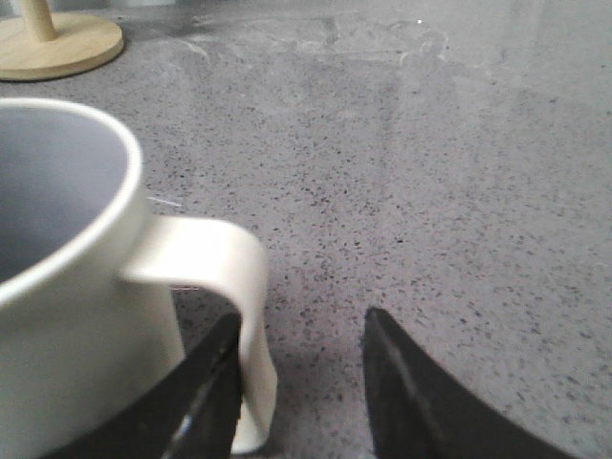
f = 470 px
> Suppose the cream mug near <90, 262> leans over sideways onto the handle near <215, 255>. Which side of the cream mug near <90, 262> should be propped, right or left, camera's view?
right
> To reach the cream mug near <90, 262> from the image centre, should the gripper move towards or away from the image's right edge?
away from
